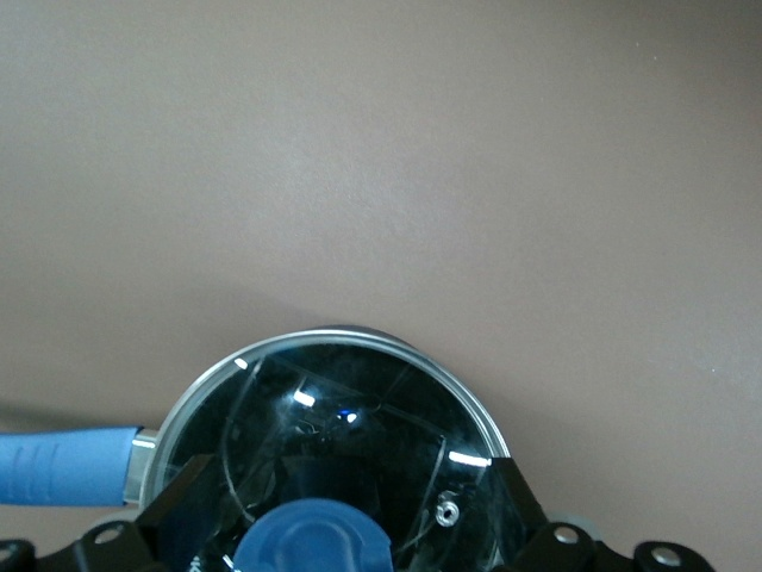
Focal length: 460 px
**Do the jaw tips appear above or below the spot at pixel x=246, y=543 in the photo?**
above

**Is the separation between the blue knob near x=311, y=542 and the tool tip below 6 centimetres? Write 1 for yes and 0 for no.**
1

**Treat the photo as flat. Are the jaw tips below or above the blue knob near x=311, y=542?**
above

